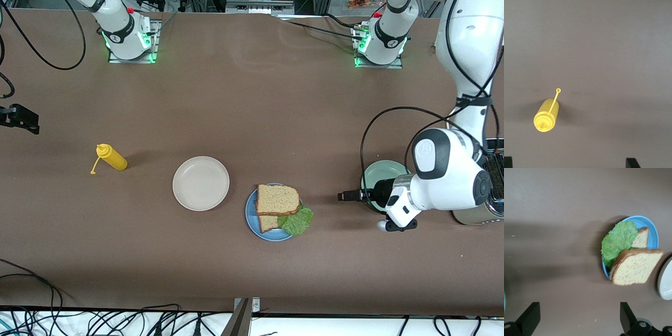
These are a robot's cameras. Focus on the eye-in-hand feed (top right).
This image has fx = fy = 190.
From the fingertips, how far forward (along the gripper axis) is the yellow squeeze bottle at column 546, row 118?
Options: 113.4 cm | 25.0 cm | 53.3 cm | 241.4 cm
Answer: 25.0 cm
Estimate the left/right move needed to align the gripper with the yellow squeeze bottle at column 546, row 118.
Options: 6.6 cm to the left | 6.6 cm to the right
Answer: 6.6 cm to the left
